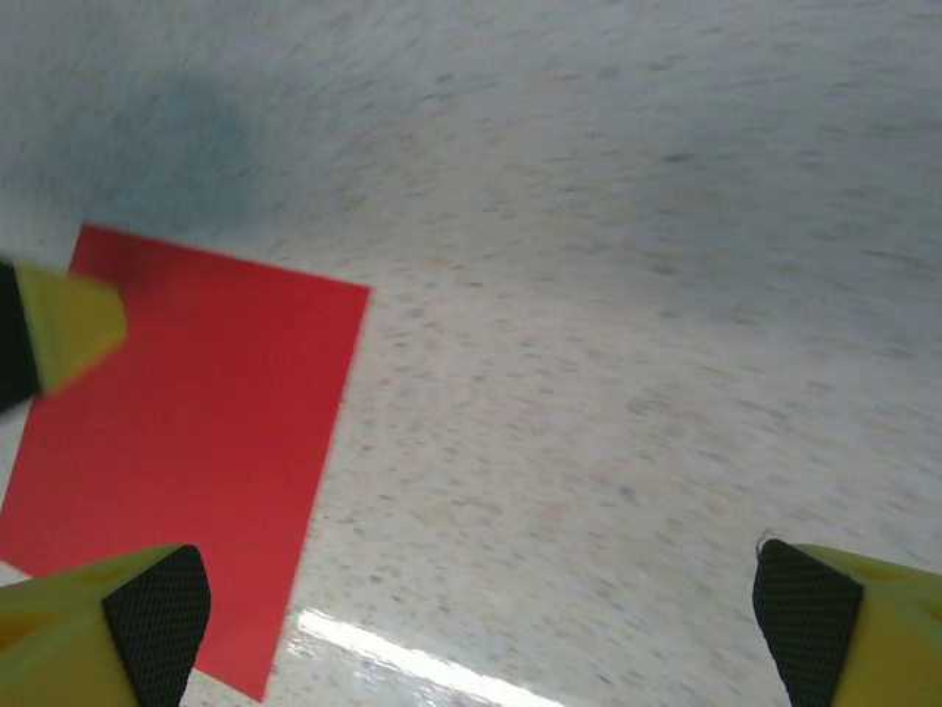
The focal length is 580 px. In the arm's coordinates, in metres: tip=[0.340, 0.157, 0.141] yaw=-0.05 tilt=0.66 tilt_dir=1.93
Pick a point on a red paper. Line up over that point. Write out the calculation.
Red paper: at (195, 438)
Spot straight below the gripper: (584, 496)
Error right in the image ≈ -0.185 m
Error up in the image ≈ 0.024 m
Image right, in the arm's axes = (cos(yaw), sin(yaw)) = (cos(-0.05), sin(-0.05)) = (0.999, -0.050)
Image up, in the arm's axes = (-sin(yaw), cos(yaw)) = (0.050, 0.999)
Move = error right × image right + error up × image up = -0.185 × (0.999, -0.050) + 0.024 × (0.050, 0.999) = (-0.184, 0.033) m
Goal = tip + move = (0.340, 0.157) + (-0.184, 0.033) = (0.156, 0.190) m
Length of the move = √((-0.184)² + 0.033²) = 0.187 m
Lined up already (within 0.02 m)? 0.187 ≥ 0.02, so no
